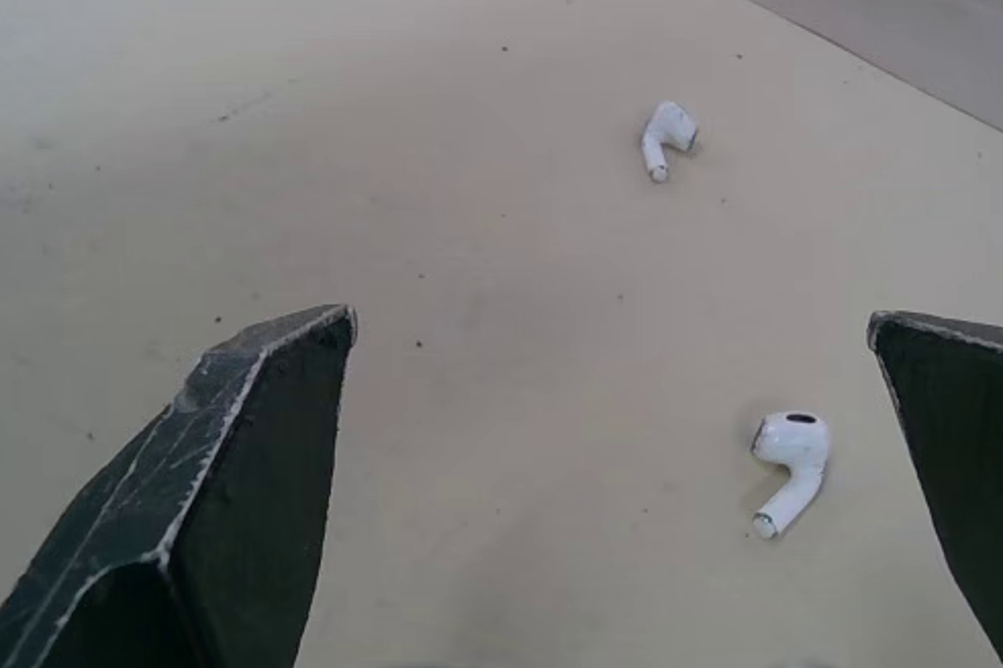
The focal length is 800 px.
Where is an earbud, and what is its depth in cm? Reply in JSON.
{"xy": [791, 440], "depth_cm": 16.4}
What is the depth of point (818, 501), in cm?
16.0
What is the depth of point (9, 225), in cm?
18.0
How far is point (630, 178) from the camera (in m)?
0.226
